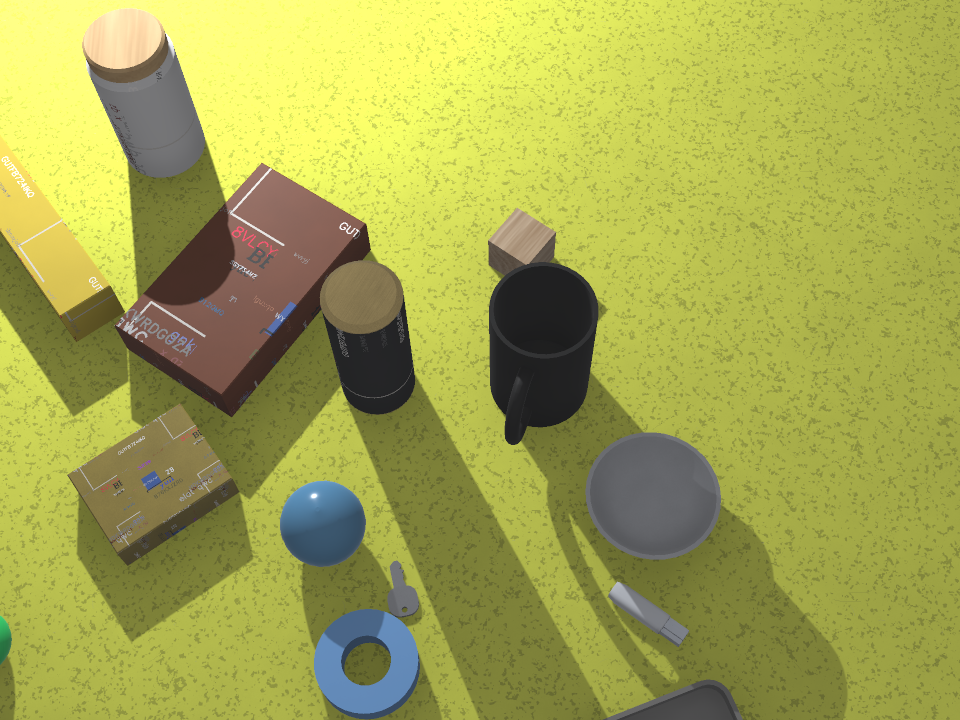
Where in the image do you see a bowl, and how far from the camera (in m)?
[653,495], 0.875 m

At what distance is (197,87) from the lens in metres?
1.04

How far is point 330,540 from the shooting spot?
81.7 centimetres

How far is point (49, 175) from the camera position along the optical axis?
1.00 m

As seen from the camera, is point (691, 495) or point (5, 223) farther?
point (5, 223)

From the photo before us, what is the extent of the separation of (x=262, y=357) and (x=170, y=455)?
94 mm

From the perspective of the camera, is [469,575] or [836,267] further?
[836,267]

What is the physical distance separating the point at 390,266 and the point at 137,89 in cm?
22.2

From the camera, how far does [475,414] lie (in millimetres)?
908

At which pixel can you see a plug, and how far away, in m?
(647, 613), 0.830 m

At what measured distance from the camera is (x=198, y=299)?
2.981ft

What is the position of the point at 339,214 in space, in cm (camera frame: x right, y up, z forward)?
(-10.4, 10.8, 93.9)

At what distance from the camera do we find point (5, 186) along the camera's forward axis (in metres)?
0.95

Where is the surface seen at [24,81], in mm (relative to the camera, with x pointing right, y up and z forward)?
(-376, 230, 1046)

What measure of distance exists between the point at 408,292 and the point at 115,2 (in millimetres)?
384

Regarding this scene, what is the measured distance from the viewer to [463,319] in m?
0.94

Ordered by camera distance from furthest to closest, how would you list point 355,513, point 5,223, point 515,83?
point 515,83
point 5,223
point 355,513

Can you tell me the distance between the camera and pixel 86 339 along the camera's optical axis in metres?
0.94

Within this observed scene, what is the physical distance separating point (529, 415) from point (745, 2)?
437 millimetres
